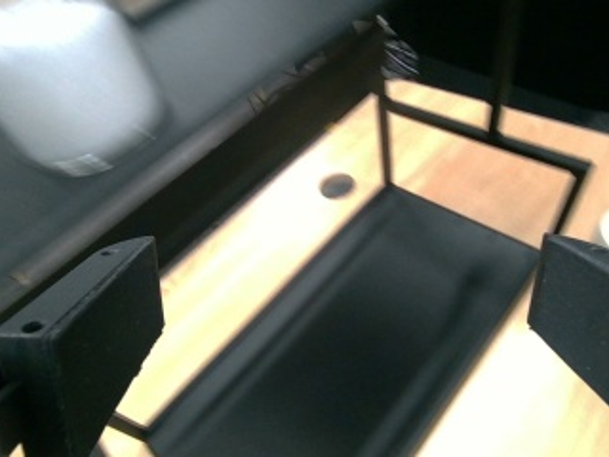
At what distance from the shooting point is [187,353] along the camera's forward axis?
1.425ft

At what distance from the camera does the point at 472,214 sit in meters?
0.475

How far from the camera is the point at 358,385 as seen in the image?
37.7 cm

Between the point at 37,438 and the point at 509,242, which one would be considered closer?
the point at 37,438

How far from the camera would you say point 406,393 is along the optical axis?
0.366m

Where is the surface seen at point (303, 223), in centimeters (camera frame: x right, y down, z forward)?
(-0.1, -0.6, 51.7)

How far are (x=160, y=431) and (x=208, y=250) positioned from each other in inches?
8.40

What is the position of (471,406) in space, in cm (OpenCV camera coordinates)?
(14.1, 15.1, 35.0)

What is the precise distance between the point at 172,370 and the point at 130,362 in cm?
37.9

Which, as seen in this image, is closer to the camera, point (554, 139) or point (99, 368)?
point (99, 368)

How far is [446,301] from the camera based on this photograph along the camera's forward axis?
0.412 metres

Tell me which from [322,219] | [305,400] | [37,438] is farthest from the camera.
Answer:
[322,219]

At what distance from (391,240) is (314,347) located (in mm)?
150

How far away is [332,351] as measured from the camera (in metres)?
0.403

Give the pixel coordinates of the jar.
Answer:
[40, 77]

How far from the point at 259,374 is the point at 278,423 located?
5.1 centimetres

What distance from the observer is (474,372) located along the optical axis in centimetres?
36.6

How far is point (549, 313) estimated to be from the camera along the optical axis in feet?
0.305
